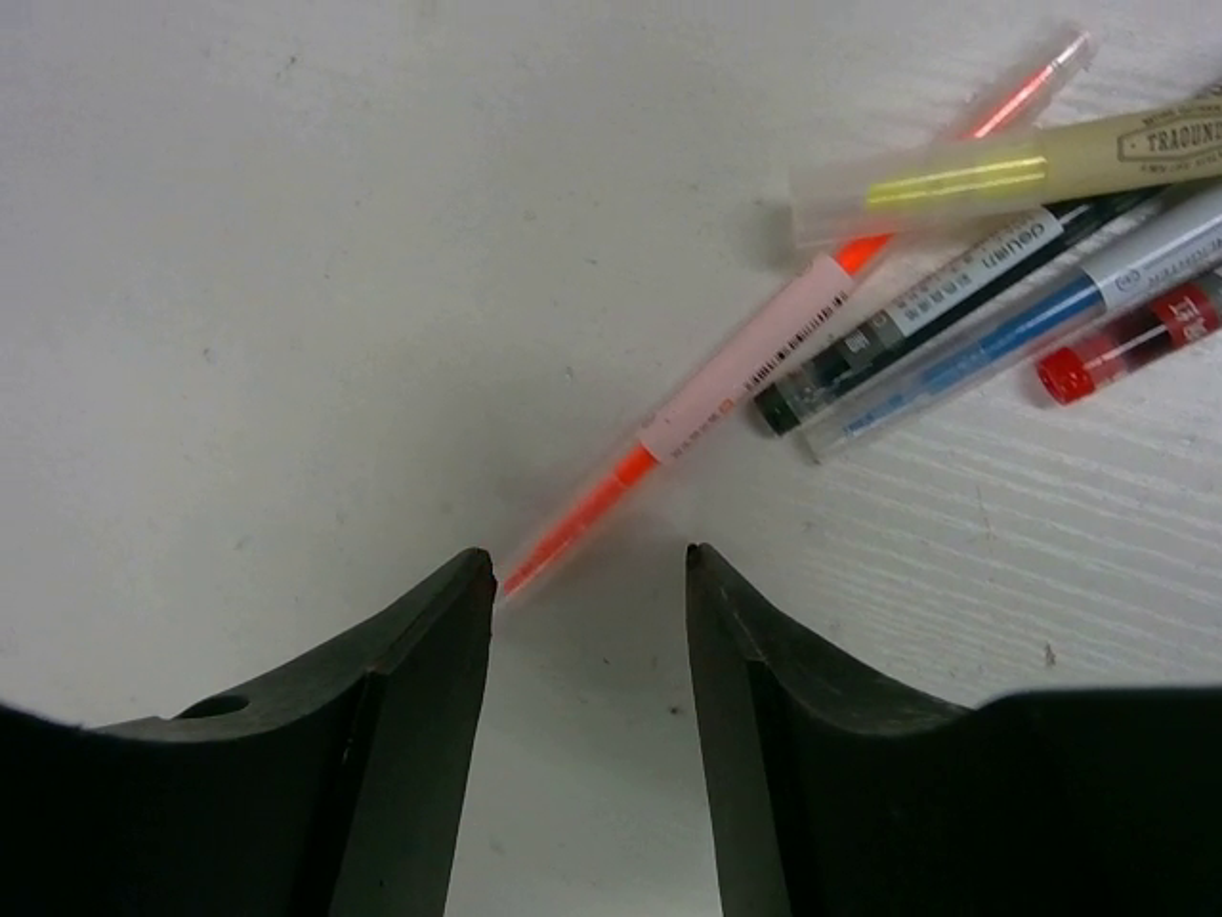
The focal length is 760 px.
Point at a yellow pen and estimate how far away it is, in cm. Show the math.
Pixel: (961, 180)
Edge pixels: (1002, 136), (1015, 210)
Apparent span = sqrt((1015 - 1002)**2 + (210 - 136)**2) = 75 px
Real span ~ 1.2 cm
Depth = focal length * real span / apparent span = 760 * 1.2 / 75 = 12.2 cm
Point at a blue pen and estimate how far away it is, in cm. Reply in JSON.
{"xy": [1177, 247], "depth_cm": 11.9}
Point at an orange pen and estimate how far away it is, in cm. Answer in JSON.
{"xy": [808, 314], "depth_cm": 13.8}
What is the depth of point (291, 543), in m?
0.18
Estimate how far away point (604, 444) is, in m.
0.15
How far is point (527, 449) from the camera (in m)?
0.16
